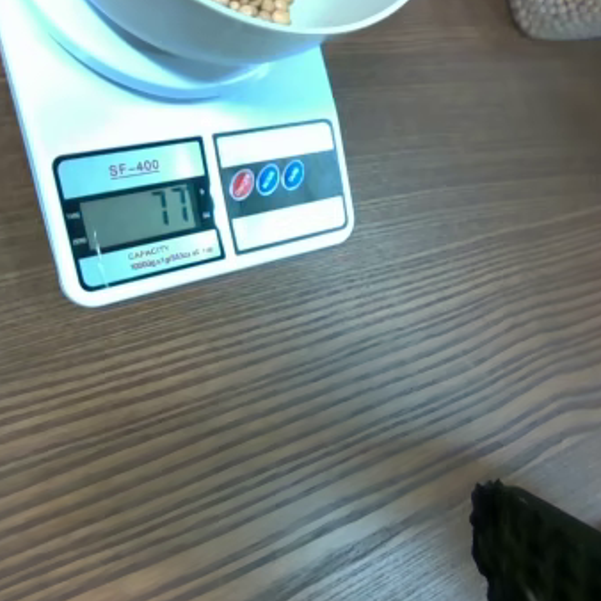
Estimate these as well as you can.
(1) How far would the fingers have to move in a straight line to touch the white scale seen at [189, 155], in centimeters?
Solution: 18.7 centimetres
(2) Relative to the gripper, how far over to the left or right is the white bowl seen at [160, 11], in centimeters?
Solution: Left by 1.9 centimetres
(3) How big a vertical shift, in the gripper's frame, aims the gripper at the white bowl, in centimeters?
Solution: Up by 7.6 centimetres
(4) how far till the fingertips are even with the white bowl
Answer in centimeters.
Solution: 13.6 centimetres
